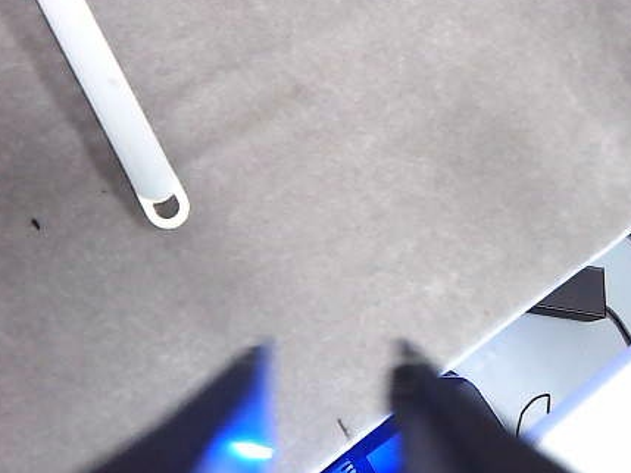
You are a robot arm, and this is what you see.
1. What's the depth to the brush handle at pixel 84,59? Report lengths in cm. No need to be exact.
About 29 centimeters
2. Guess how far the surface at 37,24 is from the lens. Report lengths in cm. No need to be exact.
About 31 centimeters
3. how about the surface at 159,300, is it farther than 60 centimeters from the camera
No
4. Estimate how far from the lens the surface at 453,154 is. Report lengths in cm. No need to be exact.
About 35 centimeters
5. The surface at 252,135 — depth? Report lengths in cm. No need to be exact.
About 32 centimeters
